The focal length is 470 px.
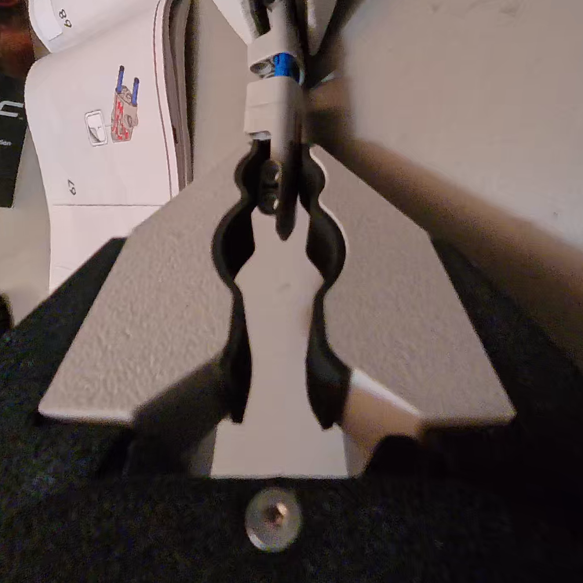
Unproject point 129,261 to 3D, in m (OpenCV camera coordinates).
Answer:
(-0.031, -0.007, 0.090)

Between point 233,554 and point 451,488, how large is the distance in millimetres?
25

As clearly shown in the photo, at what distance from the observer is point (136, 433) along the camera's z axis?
0.07 m

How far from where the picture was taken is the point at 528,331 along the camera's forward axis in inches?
3.17

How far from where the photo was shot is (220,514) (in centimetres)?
5.6

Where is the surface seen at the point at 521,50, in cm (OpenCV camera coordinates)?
(5.6, -5.9, 10.5)

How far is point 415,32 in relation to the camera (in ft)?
0.39

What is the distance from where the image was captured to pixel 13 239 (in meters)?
0.31

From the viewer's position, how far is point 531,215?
0.364 feet

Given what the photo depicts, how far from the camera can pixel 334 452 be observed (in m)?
0.16

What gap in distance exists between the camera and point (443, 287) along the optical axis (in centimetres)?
8.7

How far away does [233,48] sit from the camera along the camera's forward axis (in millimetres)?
164

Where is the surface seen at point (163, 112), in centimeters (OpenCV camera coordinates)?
(-5.2, -7.5, 17.7)
